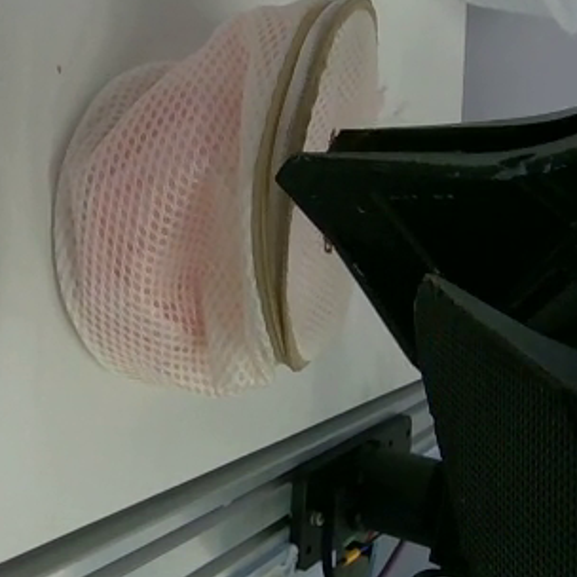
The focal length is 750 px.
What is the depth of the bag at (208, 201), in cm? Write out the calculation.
Physical size ~ 15.6 cm
Edge pixels: (175, 385), (244, 11)
Size in pixels = sqrt((244 - 175)**2 + (385 - 11)**2) = 380 px
Distance from the camera = focal length * physical size / size in pixels = 750 * 15.6 / 380 = 30.8 cm
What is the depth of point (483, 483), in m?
0.113
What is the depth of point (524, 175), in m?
0.185
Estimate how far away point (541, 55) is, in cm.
78.4
